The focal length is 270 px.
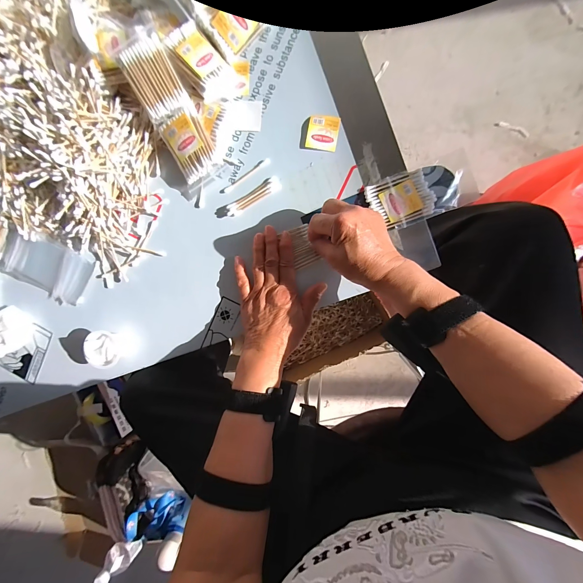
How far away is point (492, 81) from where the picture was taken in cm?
73.8

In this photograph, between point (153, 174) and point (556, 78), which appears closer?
point (153, 174)

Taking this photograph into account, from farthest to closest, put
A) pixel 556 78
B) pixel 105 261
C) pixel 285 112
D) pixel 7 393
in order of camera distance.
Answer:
1. pixel 556 78
2. pixel 7 393
3. pixel 105 261
4. pixel 285 112

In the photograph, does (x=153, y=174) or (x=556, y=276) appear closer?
(x=556, y=276)

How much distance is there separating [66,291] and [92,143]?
0.21m

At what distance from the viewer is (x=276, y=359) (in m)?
0.32

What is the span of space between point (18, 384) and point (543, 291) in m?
0.74

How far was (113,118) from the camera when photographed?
0.35 meters

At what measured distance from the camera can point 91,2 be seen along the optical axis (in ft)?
1.14

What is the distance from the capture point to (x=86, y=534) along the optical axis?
932 millimetres

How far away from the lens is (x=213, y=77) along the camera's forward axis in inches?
13.35

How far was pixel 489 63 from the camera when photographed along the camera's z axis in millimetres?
740

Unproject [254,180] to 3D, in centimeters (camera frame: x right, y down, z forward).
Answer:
(-5.0, -15.2, 36.4)

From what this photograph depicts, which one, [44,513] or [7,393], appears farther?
[44,513]

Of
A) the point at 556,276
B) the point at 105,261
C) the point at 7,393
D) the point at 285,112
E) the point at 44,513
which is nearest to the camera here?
the point at 556,276

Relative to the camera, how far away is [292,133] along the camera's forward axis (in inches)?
14.02

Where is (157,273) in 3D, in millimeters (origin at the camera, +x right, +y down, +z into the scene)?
(-196, -26, 391)

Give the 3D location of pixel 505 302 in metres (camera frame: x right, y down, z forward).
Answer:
(0.242, 0.013, 0.303)

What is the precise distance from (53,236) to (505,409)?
58.2 cm

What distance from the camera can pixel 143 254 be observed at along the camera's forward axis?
384 mm

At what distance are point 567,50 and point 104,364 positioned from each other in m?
1.29

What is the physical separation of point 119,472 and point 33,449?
1.527ft

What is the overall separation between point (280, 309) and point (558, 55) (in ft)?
3.46
